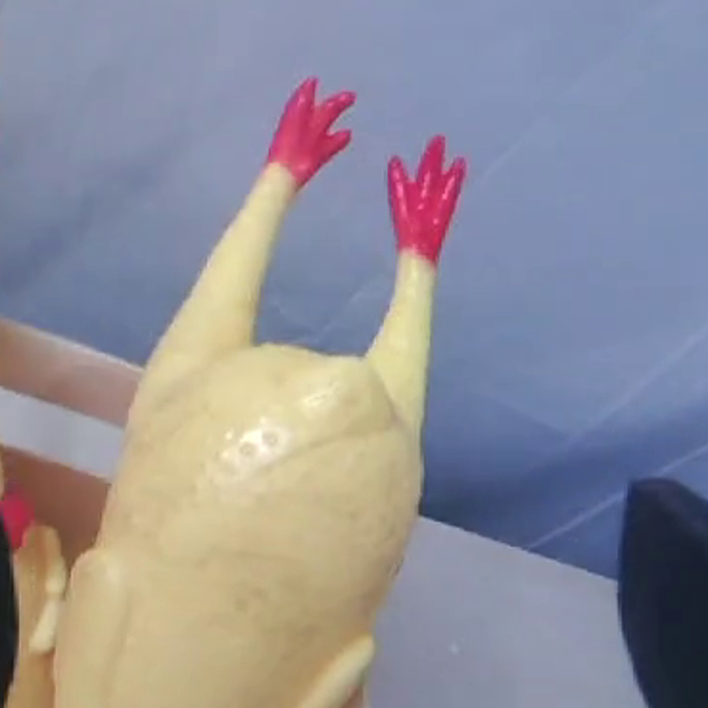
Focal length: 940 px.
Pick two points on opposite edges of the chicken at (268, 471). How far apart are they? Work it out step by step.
Physical size: about 8.2 cm
Opposite edges: (130, 422), (413, 523)
Size in pixels = sqrt((413 - 130)^2 + (523 - 422)^2) = 300 px
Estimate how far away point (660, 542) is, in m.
0.11
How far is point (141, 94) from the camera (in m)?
0.45
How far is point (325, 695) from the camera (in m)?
0.24
